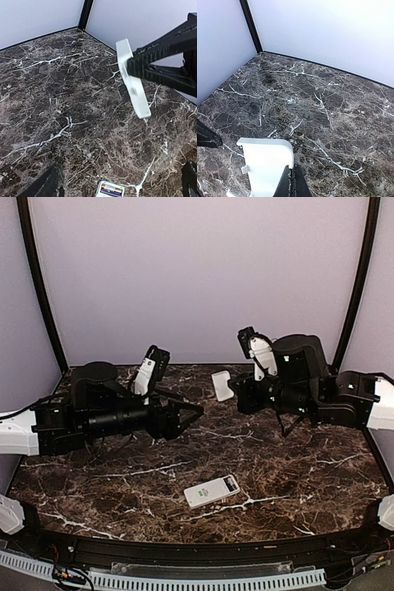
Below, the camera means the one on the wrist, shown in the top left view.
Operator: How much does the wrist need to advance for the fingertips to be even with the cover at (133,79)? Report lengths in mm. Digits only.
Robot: 72
